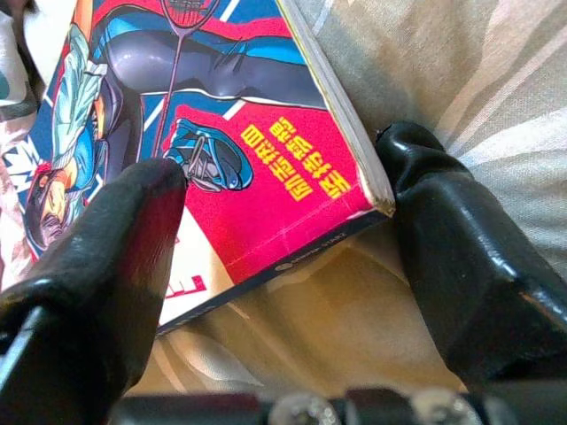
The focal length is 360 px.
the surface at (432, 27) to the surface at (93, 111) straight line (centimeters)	14
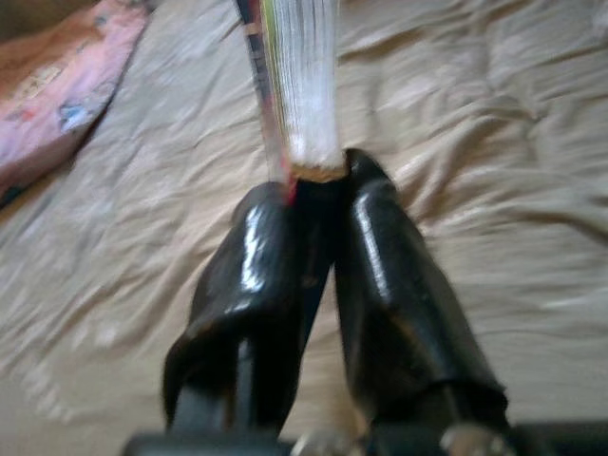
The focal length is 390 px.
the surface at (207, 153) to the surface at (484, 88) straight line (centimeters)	38
